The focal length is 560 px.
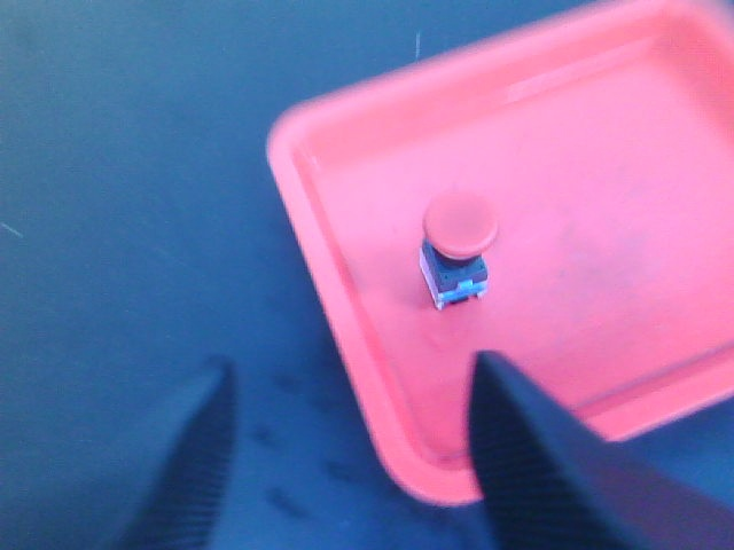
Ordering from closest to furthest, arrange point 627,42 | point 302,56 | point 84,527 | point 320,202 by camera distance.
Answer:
point 84,527 < point 320,202 < point 627,42 < point 302,56

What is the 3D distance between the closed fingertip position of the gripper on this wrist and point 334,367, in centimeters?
22.9

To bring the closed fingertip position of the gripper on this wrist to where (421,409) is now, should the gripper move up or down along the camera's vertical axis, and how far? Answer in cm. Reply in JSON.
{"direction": "down", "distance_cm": 6.1}

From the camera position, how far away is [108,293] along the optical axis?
0.386 m

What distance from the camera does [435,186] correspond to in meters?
0.406

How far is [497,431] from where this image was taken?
86 mm

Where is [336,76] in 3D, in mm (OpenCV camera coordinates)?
(-16, -146, 475)

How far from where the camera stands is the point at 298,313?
0.366m

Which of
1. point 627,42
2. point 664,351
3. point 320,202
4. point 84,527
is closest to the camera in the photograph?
point 84,527

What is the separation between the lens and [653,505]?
0.220 feet

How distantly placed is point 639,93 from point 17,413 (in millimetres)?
483

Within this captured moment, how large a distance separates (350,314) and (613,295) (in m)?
0.163

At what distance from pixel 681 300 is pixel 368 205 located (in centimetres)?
20.5

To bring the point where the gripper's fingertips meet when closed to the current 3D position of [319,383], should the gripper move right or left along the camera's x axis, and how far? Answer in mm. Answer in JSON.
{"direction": "left", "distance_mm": 22}

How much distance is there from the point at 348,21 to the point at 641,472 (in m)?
0.493

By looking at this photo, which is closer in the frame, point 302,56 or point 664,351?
point 664,351

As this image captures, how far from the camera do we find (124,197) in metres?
0.427

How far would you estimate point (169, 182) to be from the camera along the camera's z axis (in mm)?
431

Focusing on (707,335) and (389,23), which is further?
(389,23)

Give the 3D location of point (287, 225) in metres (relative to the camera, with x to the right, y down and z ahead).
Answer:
(-0.048, -0.018, 0.401)

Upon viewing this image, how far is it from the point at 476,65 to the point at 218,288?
244mm

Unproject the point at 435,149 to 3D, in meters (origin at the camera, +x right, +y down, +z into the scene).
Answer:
(0.060, -0.075, 0.423)

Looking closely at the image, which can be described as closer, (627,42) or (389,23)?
(627,42)

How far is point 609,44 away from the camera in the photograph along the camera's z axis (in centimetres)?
43.1

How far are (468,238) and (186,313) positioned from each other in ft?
0.635

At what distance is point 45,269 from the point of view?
0.400 m

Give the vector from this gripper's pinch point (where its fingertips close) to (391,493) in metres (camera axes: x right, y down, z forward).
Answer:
(0.019, 0.102, 0.189)
